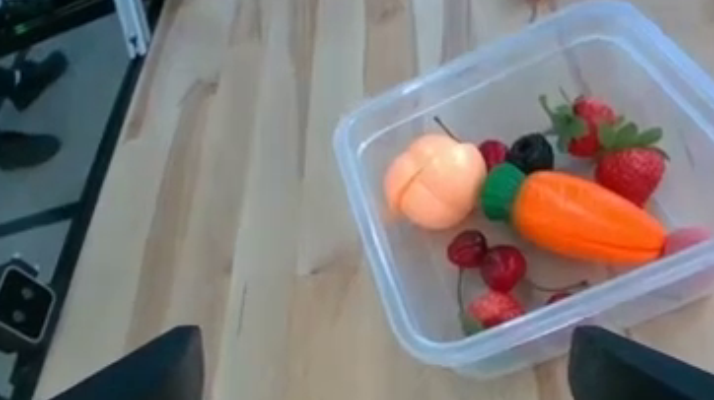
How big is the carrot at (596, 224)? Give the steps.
True span ≈ 8.8 cm
Endpoints: (483, 187), (661, 246)
Span in the image = √((661 − 483)² + (246 − 187)²) = 188 px
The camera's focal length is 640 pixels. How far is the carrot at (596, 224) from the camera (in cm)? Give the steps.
Depth = focal length × true span ÷ span in the image = 640 × 8.8 ÷ 188 = 30.0 cm
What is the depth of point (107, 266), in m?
0.462
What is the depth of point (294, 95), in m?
0.503
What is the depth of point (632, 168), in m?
0.314
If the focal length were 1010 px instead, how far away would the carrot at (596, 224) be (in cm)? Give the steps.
Depth = focal length × true span ÷ span in the image = 1010 × 8.8 ÷ 188 = 47.3 cm
